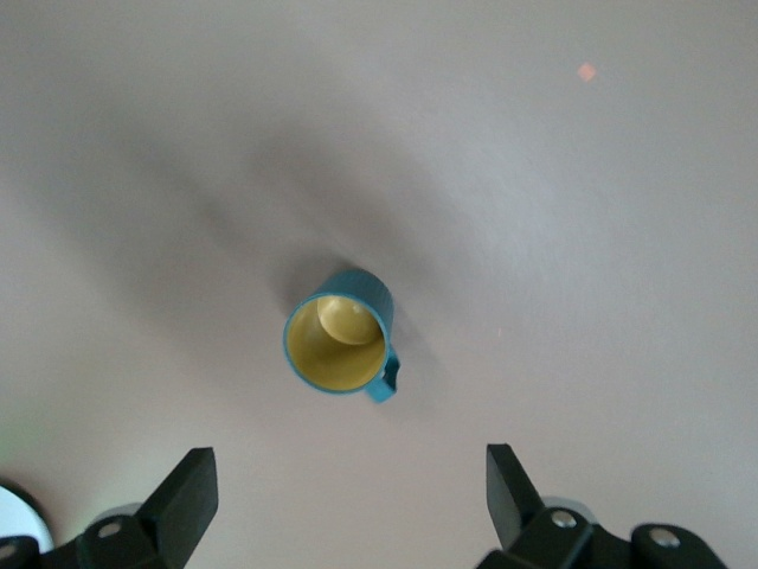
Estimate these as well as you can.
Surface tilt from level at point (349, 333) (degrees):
4
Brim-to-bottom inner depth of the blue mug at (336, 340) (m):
0.08
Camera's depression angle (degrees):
75
